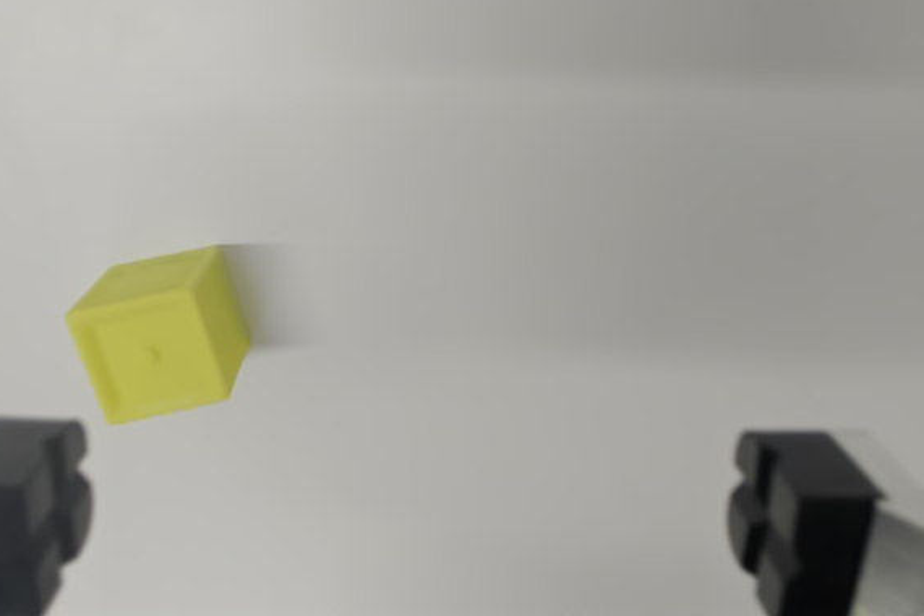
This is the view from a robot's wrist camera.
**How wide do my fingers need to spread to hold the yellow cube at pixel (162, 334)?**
Roughly 7.1 centimetres.

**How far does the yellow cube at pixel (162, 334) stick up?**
I'd say 5.0 centimetres.

